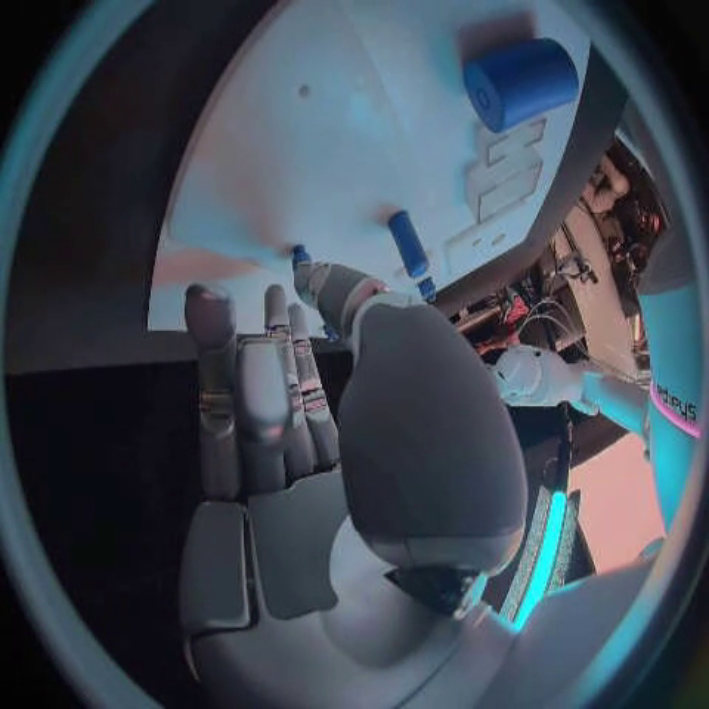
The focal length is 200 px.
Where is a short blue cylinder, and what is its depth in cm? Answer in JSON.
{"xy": [414, 259], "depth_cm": 12.0}
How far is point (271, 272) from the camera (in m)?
0.14
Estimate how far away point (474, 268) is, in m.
0.30
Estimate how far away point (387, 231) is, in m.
0.15
